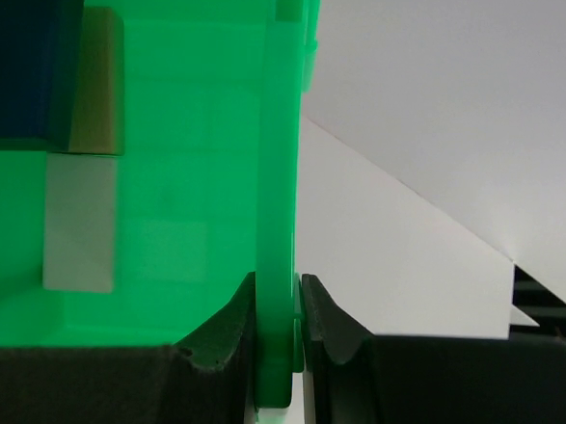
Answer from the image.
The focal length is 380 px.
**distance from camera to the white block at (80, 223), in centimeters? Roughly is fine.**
19

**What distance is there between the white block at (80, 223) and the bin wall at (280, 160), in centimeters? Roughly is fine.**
14

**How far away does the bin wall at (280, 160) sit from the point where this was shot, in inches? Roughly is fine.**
4

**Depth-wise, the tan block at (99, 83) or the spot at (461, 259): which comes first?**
tan block at (99, 83)

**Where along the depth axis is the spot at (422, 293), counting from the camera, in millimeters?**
698

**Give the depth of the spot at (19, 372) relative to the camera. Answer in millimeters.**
32

